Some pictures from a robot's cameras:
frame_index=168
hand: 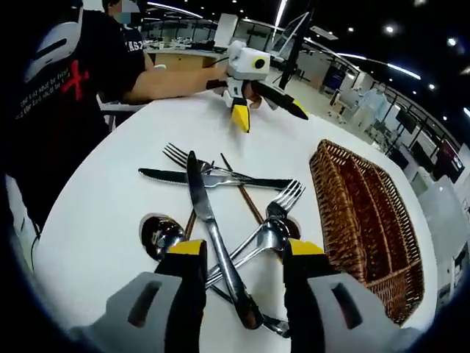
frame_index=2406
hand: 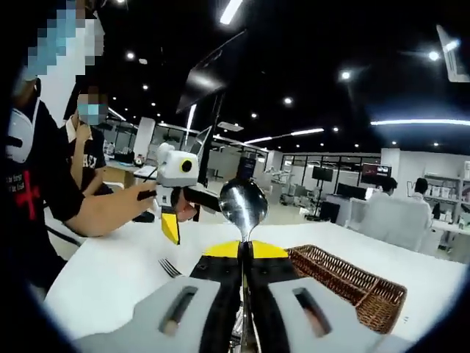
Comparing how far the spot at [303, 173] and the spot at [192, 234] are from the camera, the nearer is the spot at [192, 234].
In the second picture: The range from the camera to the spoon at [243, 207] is 5.3 in.
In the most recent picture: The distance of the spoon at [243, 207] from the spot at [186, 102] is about 33.5 in.
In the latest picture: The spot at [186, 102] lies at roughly 31.3 in from the camera.
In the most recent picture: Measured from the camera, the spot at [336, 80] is 82.2 in away.
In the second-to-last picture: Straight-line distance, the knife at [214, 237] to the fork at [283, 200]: 4.1 in.
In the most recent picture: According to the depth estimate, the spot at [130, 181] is 60.6 in from the camera.
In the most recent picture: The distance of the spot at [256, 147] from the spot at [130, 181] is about 179.1 in.
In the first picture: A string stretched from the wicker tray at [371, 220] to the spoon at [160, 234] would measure 11.1 in.
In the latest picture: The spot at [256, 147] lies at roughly 219.9 in from the camera.
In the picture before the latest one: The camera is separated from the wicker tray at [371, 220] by 6.7 in.
